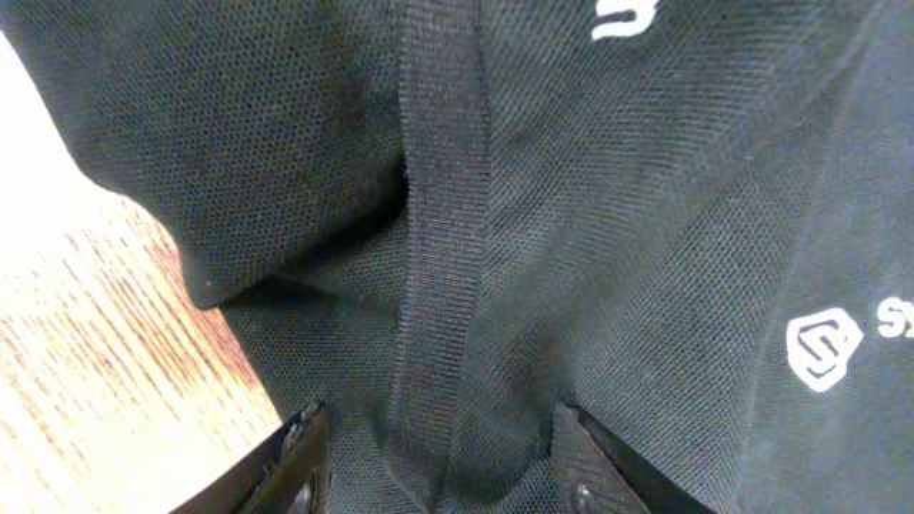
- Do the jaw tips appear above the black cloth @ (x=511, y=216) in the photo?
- no
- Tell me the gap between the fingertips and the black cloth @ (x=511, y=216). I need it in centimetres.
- roughly 4.5 centimetres
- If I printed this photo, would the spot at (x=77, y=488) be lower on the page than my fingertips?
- yes
